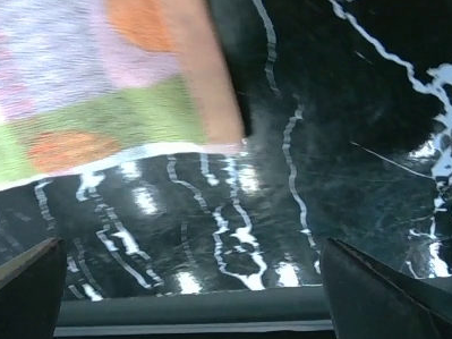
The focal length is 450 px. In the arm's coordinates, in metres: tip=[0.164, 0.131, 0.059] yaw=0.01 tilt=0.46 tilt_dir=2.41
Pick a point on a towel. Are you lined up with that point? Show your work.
Towel: pixel (10, 51)
Spot straight below the gripper: (236, 175)
Offset right in the picture ≈ -0.099 m
Offset up in the picture ≈ 0.048 m
Picture right, in the arm's axes = (cos(yaw), sin(yaw)) = (cos(0.01), sin(0.01)) = (1.000, 0.010)
Picture up, in the arm's axes = (-sin(yaw), cos(yaw)) = (-0.010, 1.000)
Move = offset right × picture right + offset up × picture up = -0.099 × (1.000, 0.010) + 0.048 × (-0.010, 1.000) = (-0.099, 0.047) m
Goal = tip + move = (0.164, 0.131) + (-0.099, 0.047) = (0.065, 0.178) m
Length of the move = √((-0.099)² + 0.047²) = 0.110 m
Lined up (within 0.02 m)? 0.110 ≥ 0.02, so no
